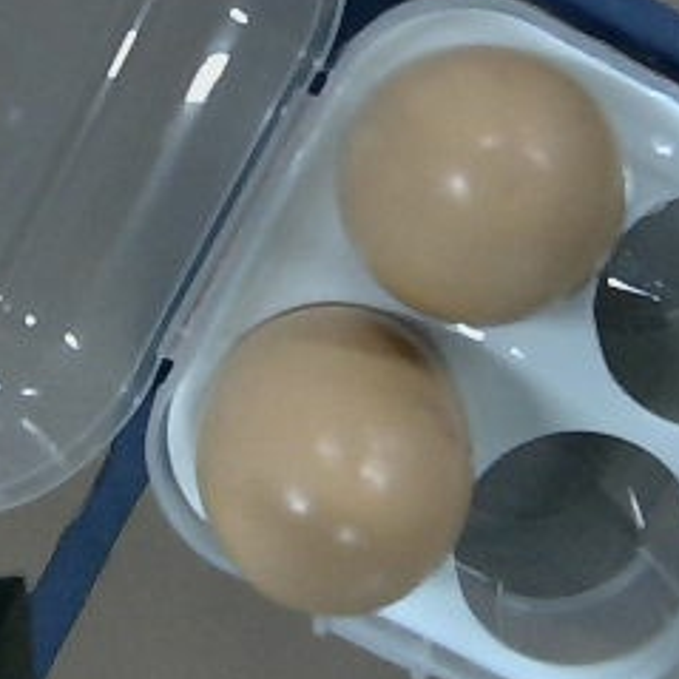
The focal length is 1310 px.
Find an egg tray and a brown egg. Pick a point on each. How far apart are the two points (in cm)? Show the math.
Egg tray: pixel (669, 416), depth ≈ 21.1 cm
Brown egg: pixel (333, 441), depth ≈ 18.4 cm
Gap in the image plane ≈ 5.4 cm
Depth gap = 21.1 - 18.4 = 2.7 cm
Straight-line distance = √(gap in the image plane² + depth gap²) = √(5.4² + 2.7²) = 6.0 cm
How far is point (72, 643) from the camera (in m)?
0.251
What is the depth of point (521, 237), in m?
0.175
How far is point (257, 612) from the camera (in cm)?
24.9
